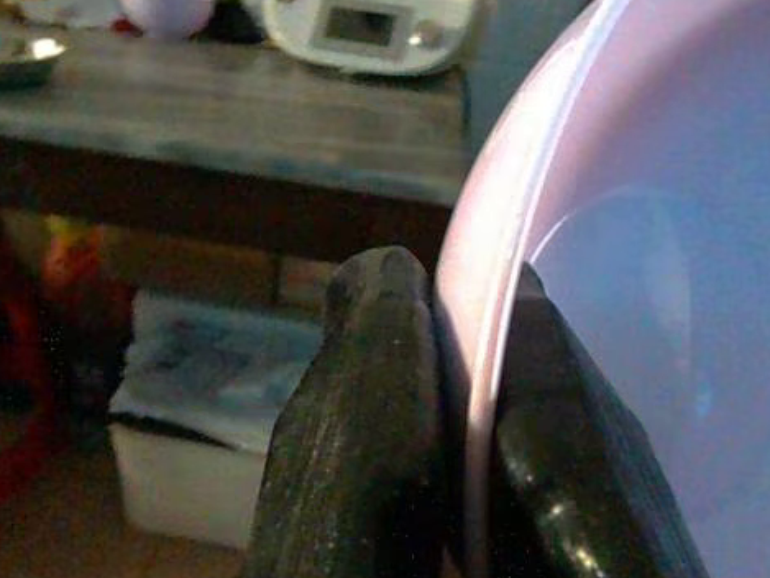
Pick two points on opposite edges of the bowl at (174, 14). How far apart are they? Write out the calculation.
True size ≈ 12.0 cm
Opposite edges: (123, 8), (208, 19)
Size in pixels = sqrt((208 - 123)^2 + (19 - 8)^2) = 86 px
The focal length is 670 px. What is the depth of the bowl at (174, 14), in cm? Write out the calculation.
Depth = focal length * true size / size in pixels = 670 * 12.0 / 86 = 93.5 cm
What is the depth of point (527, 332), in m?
0.07
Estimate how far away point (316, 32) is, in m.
0.87
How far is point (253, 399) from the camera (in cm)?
95.1
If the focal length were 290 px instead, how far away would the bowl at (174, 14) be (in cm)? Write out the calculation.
Depth = focal length * true size / size in pixels = 290 * 12.0 / 86 = 40.5 cm
